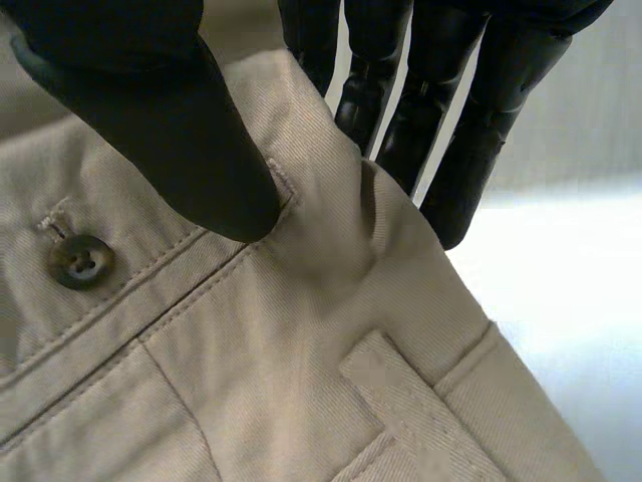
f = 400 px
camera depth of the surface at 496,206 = 597 millimeters
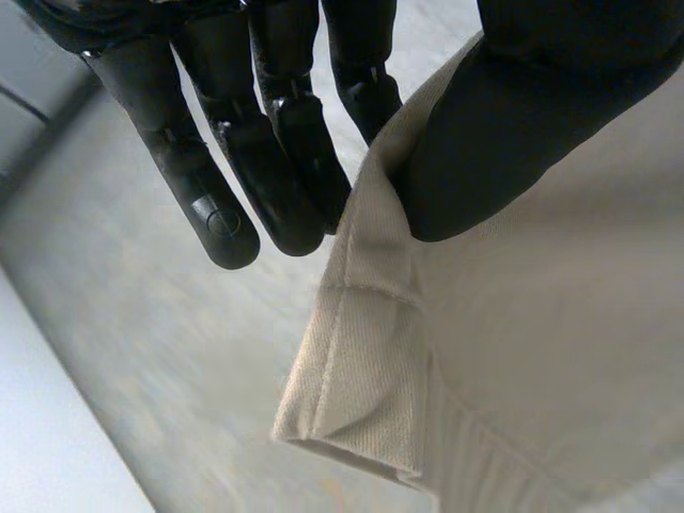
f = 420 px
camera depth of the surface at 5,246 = 1097 millimeters
